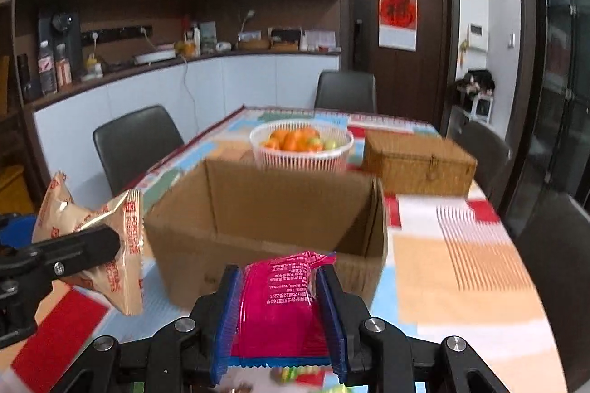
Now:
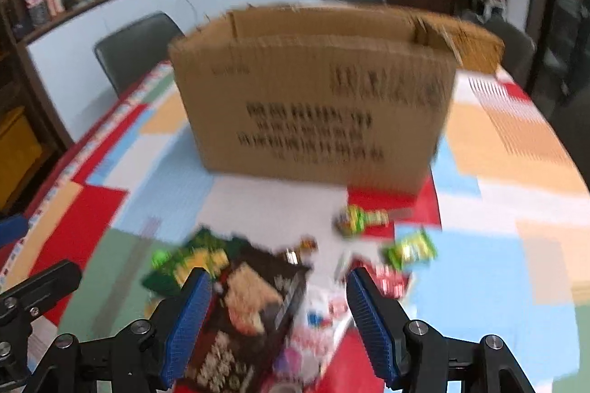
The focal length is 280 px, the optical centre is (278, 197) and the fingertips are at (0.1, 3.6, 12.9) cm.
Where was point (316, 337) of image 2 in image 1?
out of view
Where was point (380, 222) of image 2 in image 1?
[311, 373]
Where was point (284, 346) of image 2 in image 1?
out of view
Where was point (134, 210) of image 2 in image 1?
[112, 325]
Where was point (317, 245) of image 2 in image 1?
[253, 390]
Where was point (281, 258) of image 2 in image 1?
out of view
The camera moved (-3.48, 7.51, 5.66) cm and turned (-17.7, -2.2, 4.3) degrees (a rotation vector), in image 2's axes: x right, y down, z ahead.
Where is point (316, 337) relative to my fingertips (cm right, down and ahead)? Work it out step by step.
Match in image 1: out of view, so can't triangulate
Depth by eye ≈ 16.9 cm
Right of the camera ≈ 2.5 cm
Down from the camera ≈ 9.3 cm
From the fingertips = (right, down, depth) - fingertips = (2.5, 9.3, 16.9) - (0.1, 3.6, 12.9) = (2.4, 5.7, 4.0) cm
Between the fingers? no
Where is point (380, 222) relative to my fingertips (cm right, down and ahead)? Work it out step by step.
Match in image 1: (311, 373)
Lens distortion: large, but it has little effect on this depth
With the camera's turn undone = (311, 373) rotated by (17.7, 2.2, -4.3) degrees = (326, 267)
Parallax in x = 326 - 380 = -54 px
Pixels from centre = 326 - 278 = 48 px
Depth = (focal length × move right - pixels from centre × move ahead) / parallax = (280 × (-3.48) - 48 × 5.66) / (-54) = (-974.4 - 271.68) / (-54) = -1246.08 / (-54) = 23.1 cm
Right of the camera ≈ 8.8 cm
Down from the camera ≈ 2.2 cm
From the fingertips = (right, down, depth) - fingertips = (8.8, 2.2, 23.1) - (0.1, 3.6, 12.9) = (8.7, -1.4, 10.2) cm
Between the fingers? no
